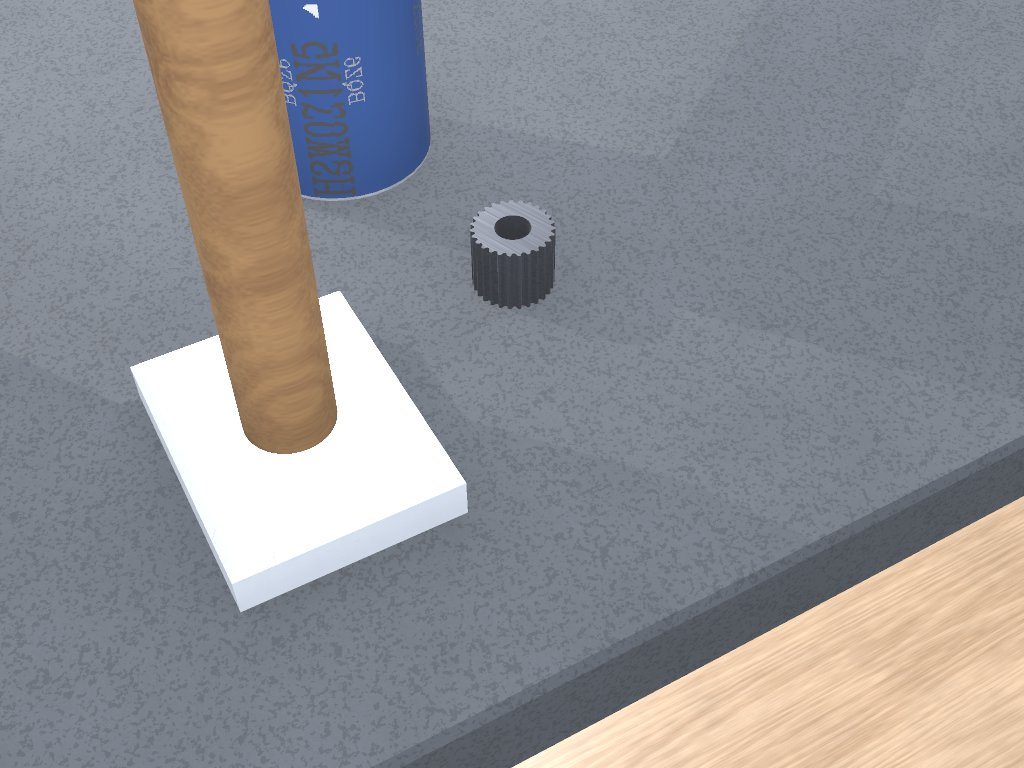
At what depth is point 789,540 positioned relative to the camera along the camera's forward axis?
29.1cm

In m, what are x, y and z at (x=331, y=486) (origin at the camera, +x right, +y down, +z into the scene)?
(-0.040, 0.023, 0.284)

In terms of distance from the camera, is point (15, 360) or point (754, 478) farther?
point (15, 360)

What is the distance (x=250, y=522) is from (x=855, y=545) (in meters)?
0.139

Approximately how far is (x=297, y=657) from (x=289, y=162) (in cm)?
10.5

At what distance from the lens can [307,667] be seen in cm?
27.0

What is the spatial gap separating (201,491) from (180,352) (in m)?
0.044

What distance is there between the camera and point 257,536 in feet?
0.902

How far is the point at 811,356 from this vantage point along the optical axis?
0.330 metres

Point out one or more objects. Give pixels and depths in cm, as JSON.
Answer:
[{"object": "gear", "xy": [513, 254], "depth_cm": 32.9}]

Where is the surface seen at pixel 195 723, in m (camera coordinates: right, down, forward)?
(-0.065, 0.070, 0.262)

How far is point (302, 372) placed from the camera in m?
0.274

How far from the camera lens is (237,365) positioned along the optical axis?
0.271 metres

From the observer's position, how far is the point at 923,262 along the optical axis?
35.3 centimetres

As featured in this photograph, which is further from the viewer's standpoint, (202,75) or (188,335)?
(188,335)

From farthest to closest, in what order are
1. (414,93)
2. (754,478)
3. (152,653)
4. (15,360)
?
1. (414,93)
2. (15,360)
3. (754,478)
4. (152,653)

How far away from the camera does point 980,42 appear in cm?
42.5

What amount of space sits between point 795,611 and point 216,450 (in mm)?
142
